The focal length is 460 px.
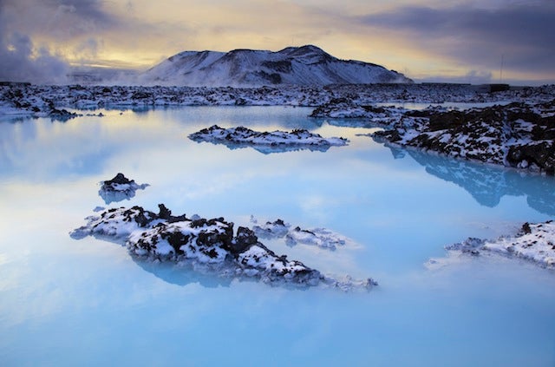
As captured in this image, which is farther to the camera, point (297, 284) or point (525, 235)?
point (525, 235)

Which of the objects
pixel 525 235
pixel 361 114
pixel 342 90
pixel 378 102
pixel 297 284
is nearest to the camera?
pixel 297 284

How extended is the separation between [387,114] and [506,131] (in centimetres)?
1681

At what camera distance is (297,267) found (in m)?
5.91

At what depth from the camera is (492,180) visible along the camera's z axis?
12.6 m

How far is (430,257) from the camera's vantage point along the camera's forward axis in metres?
6.76

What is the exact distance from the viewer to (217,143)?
60.2 feet

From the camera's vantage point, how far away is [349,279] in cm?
591

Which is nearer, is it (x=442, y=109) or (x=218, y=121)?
(x=218, y=121)

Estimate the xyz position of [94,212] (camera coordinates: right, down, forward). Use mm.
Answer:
(-3462, 557, 8625)

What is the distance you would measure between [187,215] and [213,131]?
39.2 ft

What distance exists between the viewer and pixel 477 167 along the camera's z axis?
14367 mm

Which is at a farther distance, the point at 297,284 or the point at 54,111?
the point at 54,111

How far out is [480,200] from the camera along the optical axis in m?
10.3

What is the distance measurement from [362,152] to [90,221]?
1115cm

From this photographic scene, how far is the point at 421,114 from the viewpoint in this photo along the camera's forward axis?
29000 millimetres

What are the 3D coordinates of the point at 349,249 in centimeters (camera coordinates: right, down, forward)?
(111, 101, 702)

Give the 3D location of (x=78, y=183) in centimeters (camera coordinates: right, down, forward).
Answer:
(-479, 0, 1101)

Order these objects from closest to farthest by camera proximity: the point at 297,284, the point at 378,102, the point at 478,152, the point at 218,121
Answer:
the point at 297,284 → the point at 478,152 → the point at 218,121 → the point at 378,102

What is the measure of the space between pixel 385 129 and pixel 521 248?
18605 mm

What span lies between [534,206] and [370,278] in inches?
232

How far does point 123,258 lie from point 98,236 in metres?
1.10

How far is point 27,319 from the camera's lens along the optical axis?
4.95 m
